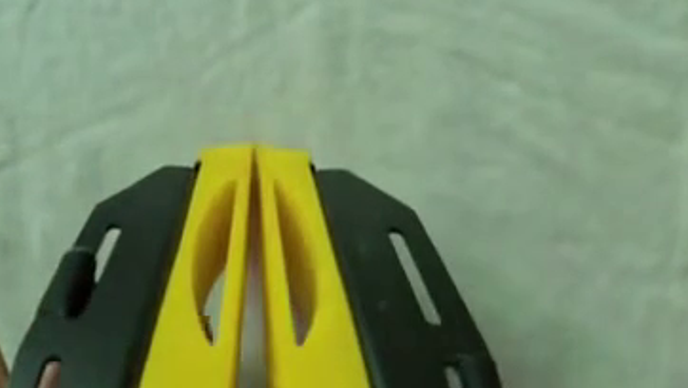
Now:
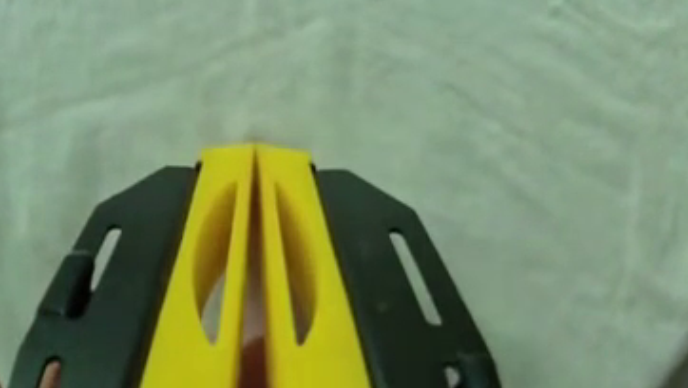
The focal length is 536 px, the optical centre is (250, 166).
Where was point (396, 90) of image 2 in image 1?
[395, 67]
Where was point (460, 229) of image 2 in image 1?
[474, 206]
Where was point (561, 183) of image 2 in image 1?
[595, 142]
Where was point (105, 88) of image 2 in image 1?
[105, 110]
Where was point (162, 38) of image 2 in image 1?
[156, 54]
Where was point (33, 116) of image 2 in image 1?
[43, 146]
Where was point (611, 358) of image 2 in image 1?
[666, 336]
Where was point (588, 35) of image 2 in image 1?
out of view
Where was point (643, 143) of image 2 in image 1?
out of view
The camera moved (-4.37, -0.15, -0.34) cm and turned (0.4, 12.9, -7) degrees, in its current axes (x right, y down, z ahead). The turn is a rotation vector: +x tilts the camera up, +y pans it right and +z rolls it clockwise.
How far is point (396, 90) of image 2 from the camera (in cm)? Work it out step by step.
In image 1: (395, 67)
Lens distortion: small
Corrected for the turn = (395, 67) rotated by (-0.4, -12.9, 7) degrees = (281, 85)
Parallax in x = 281 - 396 = -115 px
Pixels from centre = 281 - 250 = 31 px
Depth = (focal length × move right - pixels from centre × move ahead) / parallax = (536 × (-4.37) - 31 × (-0.34)) / (-115) = (-2342.32 - (-10.54)) / (-115) = -2331.78 / (-115) = 20.3 cm
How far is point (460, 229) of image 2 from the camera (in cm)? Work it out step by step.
In image 1: (474, 206)
Lens distortion: too large to triangulate
Depth by eye ≈ 18.7 cm
